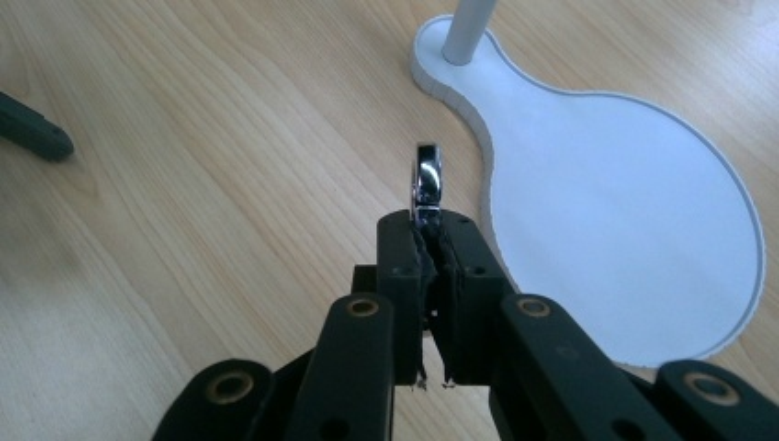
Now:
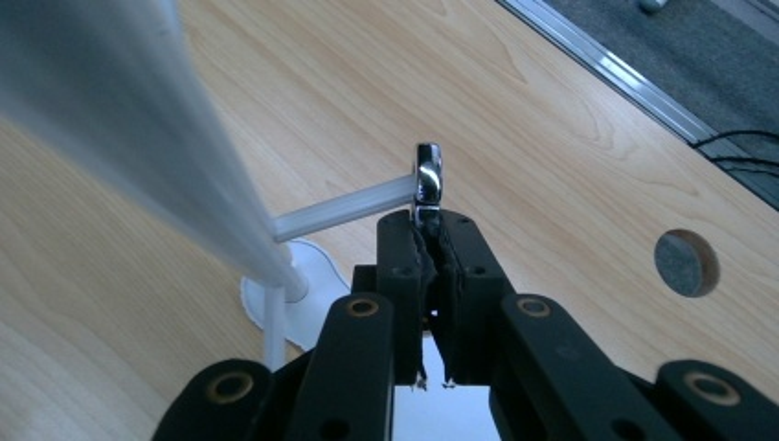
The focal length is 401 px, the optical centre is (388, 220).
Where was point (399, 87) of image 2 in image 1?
out of view
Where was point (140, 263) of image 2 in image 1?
[319, 21]
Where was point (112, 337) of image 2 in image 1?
[292, 70]
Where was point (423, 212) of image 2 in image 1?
on the gripper
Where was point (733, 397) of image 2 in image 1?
on the gripper
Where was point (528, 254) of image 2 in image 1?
[666, 83]
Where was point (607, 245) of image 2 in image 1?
[742, 90]
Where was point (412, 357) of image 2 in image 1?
on the gripper
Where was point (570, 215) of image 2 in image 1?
[707, 60]
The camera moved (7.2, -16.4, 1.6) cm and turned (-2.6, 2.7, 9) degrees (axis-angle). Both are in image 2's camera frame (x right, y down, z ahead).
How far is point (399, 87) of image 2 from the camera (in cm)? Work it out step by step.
Same point in image 1: out of view, so can't triangulate
Depth ≈ 29.7 cm
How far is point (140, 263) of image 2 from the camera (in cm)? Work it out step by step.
Same point in image 1: (319, 21)
Lens distortion: small
Without the rotation = (319, 21) rotated by (2.6, -2.7, -9) degrees = (265, 11)
Shift in y = 11 - 263 = -252 px
Pixels from centre = 11 - 220 = -209 px
Depth = (focal length × move down - pixels from centre × move ahead) / shift = (401 × (-16.4) - (-209) × 1.6) / (-252) = (-6576.4 - (-334.4)) / (-252) = -6242 / (-252) = 24.8 cm
